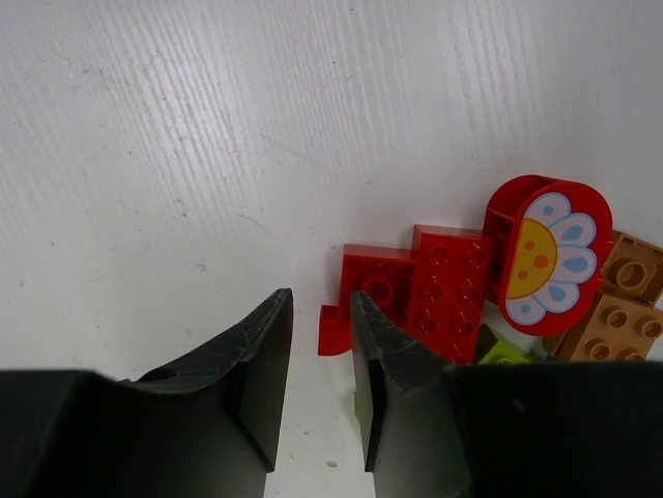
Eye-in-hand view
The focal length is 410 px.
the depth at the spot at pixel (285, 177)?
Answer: ~180 millimetres
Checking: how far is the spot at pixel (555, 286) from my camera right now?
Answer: ~159 millimetres
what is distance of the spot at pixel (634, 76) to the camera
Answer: ~166 millimetres
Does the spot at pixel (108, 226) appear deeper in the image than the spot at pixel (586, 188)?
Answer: Yes
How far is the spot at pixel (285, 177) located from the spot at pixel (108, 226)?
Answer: ~87 millimetres
